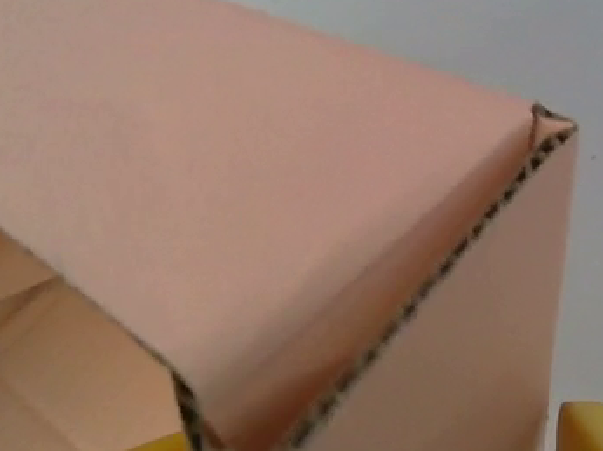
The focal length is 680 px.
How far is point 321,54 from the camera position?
0.09 metres

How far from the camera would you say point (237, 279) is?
69 millimetres

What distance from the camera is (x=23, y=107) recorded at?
0.10m

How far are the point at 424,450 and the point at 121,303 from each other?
42 mm

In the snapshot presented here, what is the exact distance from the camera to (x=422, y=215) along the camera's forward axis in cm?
7.1

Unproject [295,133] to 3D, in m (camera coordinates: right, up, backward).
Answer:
(-0.001, 0.011, -0.082)

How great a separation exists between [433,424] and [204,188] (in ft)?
0.13

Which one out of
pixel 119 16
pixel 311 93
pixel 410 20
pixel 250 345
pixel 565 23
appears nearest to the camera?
pixel 250 345

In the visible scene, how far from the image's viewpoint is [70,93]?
0.10 meters

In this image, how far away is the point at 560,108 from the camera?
0.734 ft

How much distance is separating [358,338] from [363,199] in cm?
1.5

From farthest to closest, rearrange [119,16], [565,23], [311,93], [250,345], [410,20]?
[410,20], [565,23], [119,16], [311,93], [250,345]

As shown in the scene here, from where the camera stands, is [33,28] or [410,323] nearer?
[410,323]

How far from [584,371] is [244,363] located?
0.16 m

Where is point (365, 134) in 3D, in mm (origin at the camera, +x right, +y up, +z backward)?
(8, 11, -80)

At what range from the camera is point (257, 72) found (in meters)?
0.09

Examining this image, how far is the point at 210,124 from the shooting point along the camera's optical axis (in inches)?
3.39

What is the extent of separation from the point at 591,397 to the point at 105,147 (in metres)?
0.16

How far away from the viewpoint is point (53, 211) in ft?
0.27

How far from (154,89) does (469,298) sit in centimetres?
5.0

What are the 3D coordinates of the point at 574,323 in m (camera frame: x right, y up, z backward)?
(0.082, -0.029, -0.198)

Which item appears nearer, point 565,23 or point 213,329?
point 213,329

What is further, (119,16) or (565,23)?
(565,23)
